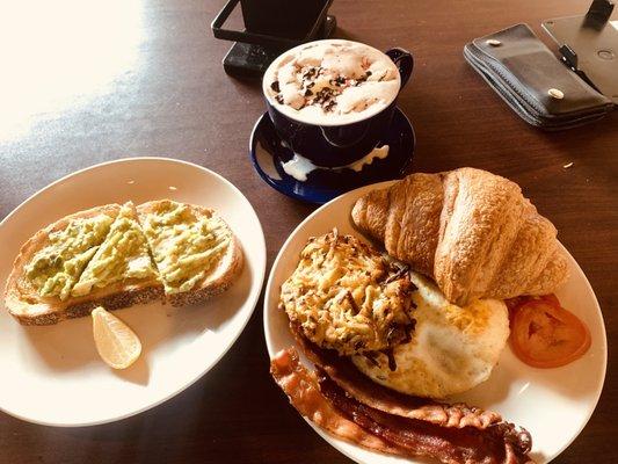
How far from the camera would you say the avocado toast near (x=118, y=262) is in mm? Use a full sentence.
In camera coordinates, the avocado toast near (x=118, y=262) has a depth of 544 millimetres.
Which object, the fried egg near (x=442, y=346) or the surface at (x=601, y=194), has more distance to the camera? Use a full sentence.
When the fried egg near (x=442, y=346) and the surface at (x=601, y=194) are compared by camera distance, the farther is the surface at (x=601, y=194).
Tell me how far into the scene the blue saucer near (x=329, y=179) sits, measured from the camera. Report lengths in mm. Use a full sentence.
Measured from the camera, the blue saucer near (x=329, y=179) is 606 millimetres away.
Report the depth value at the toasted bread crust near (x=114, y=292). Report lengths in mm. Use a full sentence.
The camera's distance to the toasted bread crust near (x=114, y=292) comes out to 532 millimetres.
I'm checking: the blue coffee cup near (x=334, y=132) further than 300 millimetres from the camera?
yes
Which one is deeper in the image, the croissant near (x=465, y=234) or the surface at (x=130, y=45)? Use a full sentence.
Out of the surface at (x=130, y=45) and the croissant near (x=465, y=234), the one further from the camera is the surface at (x=130, y=45).
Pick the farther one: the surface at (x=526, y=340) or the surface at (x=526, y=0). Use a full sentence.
As for the surface at (x=526, y=340) and the surface at (x=526, y=0), the farther away is the surface at (x=526, y=0).
